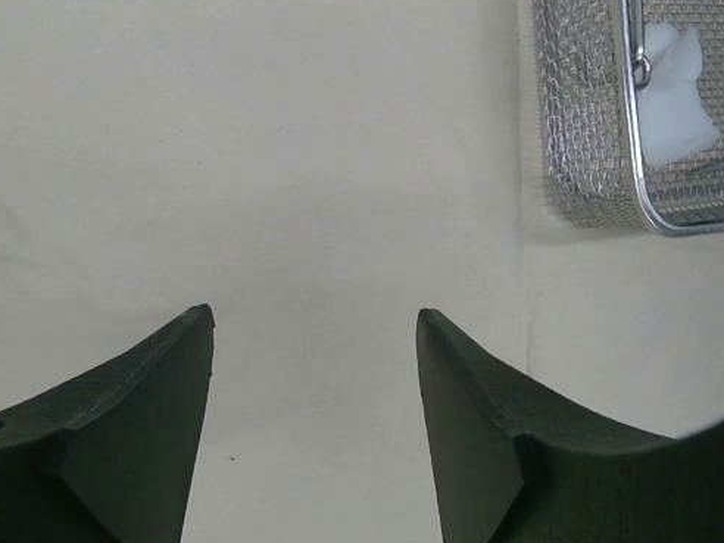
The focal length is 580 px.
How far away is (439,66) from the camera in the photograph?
284mm

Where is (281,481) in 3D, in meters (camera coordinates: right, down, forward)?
(-0.038, 0.100, 0.276)

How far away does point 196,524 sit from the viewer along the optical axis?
0.264m

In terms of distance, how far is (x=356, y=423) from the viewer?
28.6cm

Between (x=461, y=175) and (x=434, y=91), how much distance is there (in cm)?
4.4

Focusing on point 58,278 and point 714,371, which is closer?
point 58,278

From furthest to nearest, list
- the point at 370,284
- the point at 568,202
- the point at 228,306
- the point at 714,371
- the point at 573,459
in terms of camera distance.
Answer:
the point at 714,371
the point at 568,202
the point at 370,284
the point at 228,306
the point at 573,459

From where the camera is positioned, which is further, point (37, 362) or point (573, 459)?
point (37, 362)

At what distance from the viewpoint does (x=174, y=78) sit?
0.794 ft

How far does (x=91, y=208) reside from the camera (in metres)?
0.236

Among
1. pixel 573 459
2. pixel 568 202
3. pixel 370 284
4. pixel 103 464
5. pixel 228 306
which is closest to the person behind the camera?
pixel 573 459

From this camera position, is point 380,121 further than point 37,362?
Yes

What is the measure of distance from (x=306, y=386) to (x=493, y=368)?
0.183 meters

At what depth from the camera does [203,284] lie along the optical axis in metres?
0.255

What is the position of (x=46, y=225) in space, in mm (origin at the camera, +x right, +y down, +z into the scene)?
(-130, -19, 230)

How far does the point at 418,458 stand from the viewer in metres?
0.299

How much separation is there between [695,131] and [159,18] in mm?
289

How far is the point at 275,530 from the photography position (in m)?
0.277

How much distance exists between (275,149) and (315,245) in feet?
0.157

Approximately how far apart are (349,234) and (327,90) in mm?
68

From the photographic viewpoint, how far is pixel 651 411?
350 millimetres

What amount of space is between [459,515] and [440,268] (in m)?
0.199

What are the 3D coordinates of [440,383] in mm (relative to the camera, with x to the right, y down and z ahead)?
(16, 22, 116)
